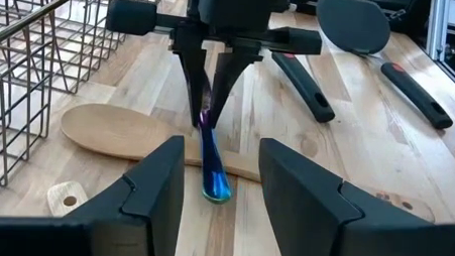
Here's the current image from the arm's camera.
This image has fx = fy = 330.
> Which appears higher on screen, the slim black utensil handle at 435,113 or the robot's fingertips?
the slim black utensil handle at 435,113
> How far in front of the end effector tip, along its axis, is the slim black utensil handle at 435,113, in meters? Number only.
0.26
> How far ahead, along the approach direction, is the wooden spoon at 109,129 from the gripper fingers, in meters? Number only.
0.17
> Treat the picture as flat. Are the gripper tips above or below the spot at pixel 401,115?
below
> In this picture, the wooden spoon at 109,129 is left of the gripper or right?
left
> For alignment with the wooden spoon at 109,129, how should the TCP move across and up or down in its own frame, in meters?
left by 0.09; down by 0.07
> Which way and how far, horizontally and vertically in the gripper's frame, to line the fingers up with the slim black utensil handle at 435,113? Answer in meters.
right by 0.28; down by 0.09
